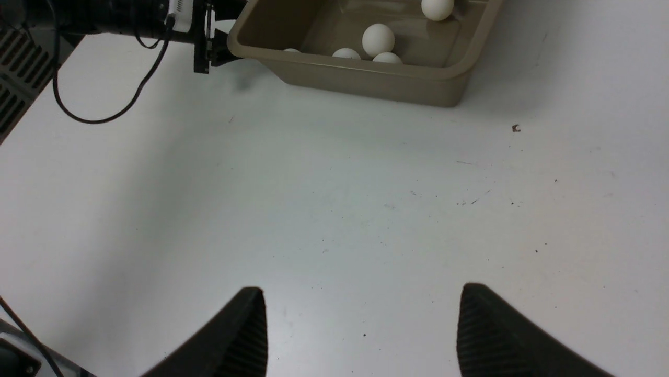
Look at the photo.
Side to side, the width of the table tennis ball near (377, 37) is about 0.040 meters.
